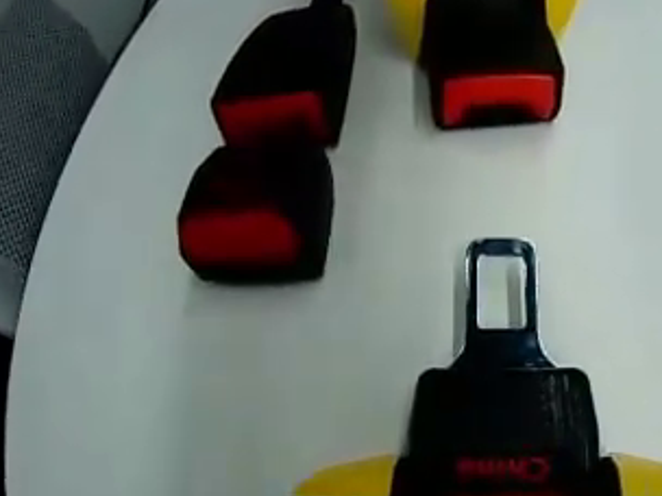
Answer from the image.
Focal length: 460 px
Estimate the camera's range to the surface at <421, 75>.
About 8.0 inches from the camera.
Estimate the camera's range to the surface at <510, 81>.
About 5.9 inches from the camera.
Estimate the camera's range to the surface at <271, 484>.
About 5.4 inches from the camera.
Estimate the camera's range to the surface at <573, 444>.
About 3.8 inches from the camera.
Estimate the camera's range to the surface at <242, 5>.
About 10.7 inches from the camera.
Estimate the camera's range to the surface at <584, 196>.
About 6.1 inches from the camera.
